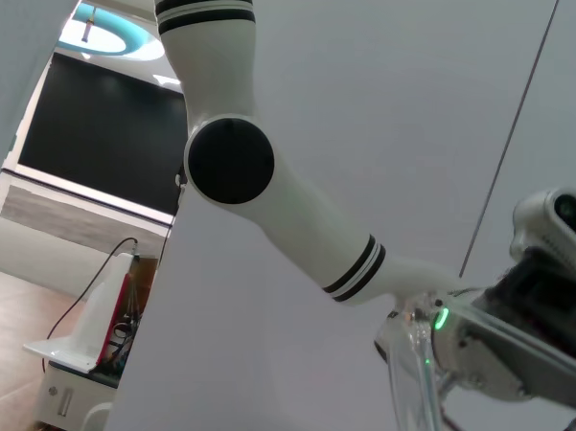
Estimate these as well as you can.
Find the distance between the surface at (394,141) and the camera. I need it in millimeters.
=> That's 765 millimeters.
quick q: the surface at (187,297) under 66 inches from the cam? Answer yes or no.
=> yes
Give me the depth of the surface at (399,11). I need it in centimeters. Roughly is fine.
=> Its depth is about 77 centimeters.
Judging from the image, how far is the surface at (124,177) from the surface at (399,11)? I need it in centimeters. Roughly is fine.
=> Estimated: 407 centimeters.
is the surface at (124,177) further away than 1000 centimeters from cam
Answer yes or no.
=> no
